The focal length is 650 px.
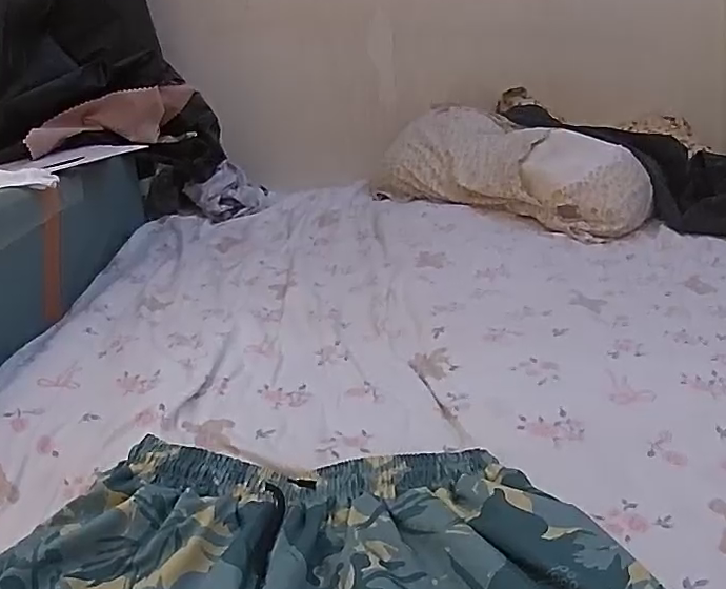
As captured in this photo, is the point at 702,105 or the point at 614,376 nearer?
the point at 614,376

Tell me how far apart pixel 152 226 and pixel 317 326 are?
2.106 ft

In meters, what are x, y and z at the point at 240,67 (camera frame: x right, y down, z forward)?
(-0.293, -0.561, 1.493)

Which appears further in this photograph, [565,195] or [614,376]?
[565,195]

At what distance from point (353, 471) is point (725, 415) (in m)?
0.338

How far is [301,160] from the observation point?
1.581m

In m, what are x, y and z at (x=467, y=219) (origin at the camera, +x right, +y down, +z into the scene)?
(0.189, -0.142, 1.182)

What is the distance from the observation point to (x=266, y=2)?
4.750ft

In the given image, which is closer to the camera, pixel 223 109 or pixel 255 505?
pixel 255 505

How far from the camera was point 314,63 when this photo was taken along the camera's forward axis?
1.508 metres

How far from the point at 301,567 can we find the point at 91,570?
0.153 meters

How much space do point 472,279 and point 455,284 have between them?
0.117 feet

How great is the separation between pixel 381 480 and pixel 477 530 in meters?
0.089

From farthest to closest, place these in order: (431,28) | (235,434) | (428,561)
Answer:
(431,28)
(235,434)
(428,561)

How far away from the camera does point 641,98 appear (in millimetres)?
1564

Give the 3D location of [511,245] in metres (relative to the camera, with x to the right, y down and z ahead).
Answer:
(0.236, -0.084, 1.025)

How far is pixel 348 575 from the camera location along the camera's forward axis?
37.3cm

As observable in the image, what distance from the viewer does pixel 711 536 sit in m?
0.375

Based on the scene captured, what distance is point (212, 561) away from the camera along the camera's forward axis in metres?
0.387

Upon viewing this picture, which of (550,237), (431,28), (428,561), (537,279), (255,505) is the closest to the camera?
(428,561)

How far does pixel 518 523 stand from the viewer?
1.258ft

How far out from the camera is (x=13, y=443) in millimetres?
530

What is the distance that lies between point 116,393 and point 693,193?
3.553 feet
